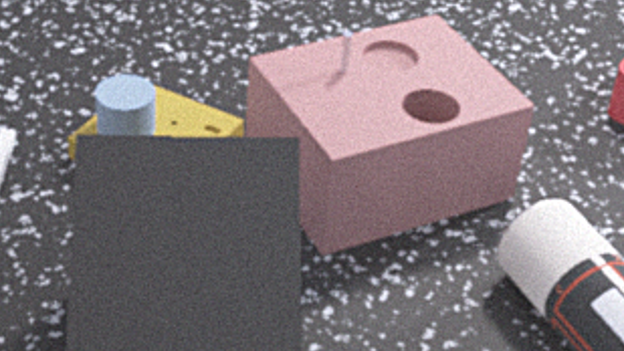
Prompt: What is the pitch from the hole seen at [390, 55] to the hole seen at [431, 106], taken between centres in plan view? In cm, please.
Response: 5.6

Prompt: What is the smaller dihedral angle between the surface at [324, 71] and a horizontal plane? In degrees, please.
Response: 0

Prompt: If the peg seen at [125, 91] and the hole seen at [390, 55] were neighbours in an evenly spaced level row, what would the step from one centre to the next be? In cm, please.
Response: 16.7

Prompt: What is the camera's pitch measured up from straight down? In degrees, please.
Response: 51

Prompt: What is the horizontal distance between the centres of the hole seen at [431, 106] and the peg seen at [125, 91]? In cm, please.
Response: 19.1

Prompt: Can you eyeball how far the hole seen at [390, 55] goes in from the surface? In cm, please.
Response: 0.5

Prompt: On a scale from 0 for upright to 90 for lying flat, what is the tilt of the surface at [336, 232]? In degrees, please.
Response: 0

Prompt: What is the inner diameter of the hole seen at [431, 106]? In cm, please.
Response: 3.5

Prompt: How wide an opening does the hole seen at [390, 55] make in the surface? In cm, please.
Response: 3.5

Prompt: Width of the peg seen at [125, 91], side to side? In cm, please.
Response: 3.8

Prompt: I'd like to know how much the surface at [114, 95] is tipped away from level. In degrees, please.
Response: 1

